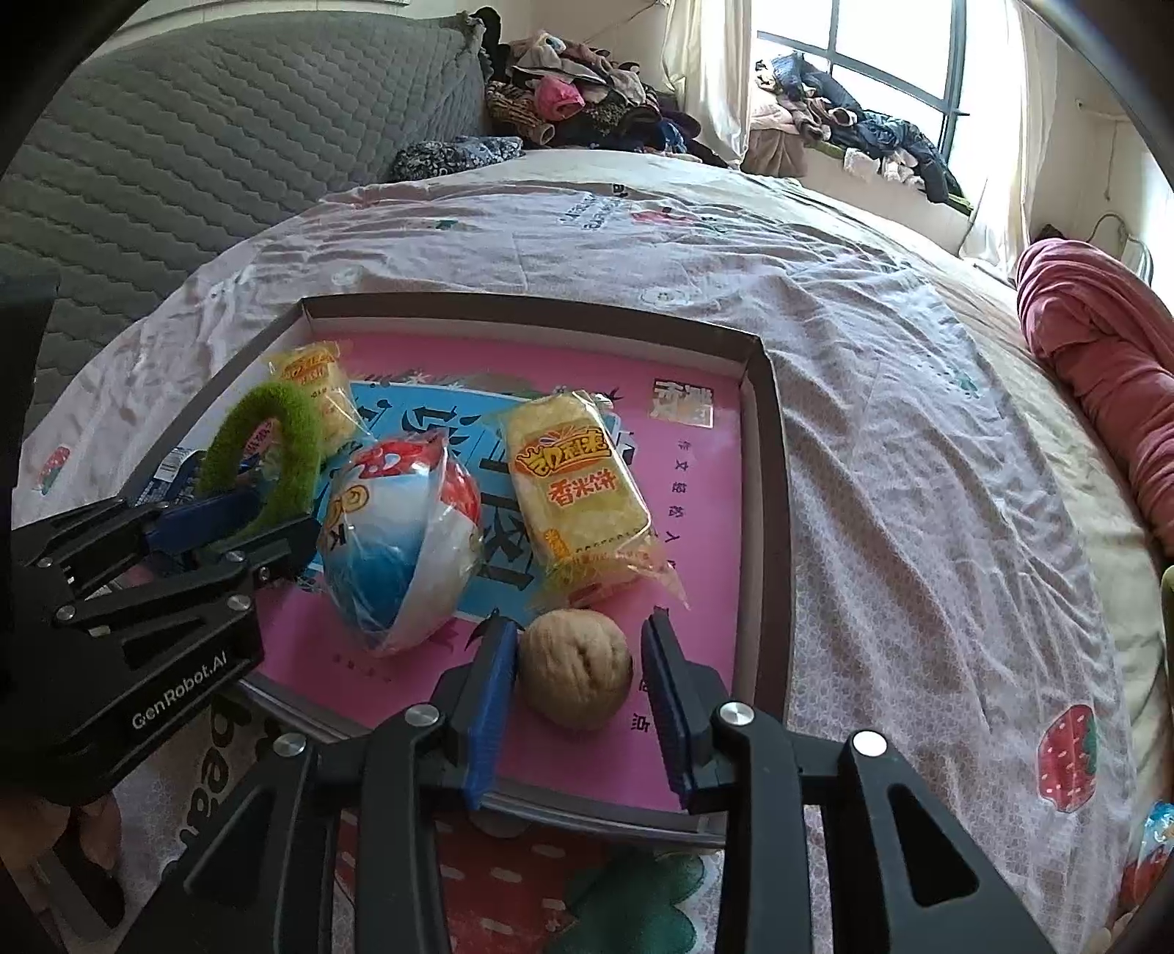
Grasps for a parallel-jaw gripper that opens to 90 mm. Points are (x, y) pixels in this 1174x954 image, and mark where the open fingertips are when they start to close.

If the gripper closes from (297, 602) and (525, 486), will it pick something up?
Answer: Yes

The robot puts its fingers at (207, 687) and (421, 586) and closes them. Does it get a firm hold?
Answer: No

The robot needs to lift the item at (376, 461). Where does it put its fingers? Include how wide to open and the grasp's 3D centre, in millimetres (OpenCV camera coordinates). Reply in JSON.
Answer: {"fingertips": [[315, 614], [518, 501]], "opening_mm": 77, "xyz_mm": [-53, 14, 135]}

